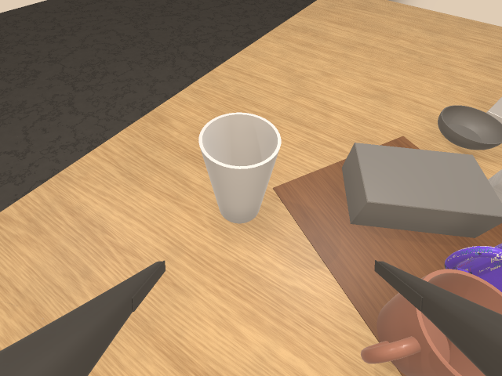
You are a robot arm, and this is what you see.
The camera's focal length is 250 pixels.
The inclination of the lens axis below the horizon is 53 degrees.
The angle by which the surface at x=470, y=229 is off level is 90 degrees.
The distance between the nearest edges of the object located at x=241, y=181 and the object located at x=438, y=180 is 10.7 cm.
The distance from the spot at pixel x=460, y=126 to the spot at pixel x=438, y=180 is 22.1 cm.
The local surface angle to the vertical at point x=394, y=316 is 4 degrees.
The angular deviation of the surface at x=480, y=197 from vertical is 90 degrees.
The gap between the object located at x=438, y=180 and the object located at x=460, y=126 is 6.8 cm.
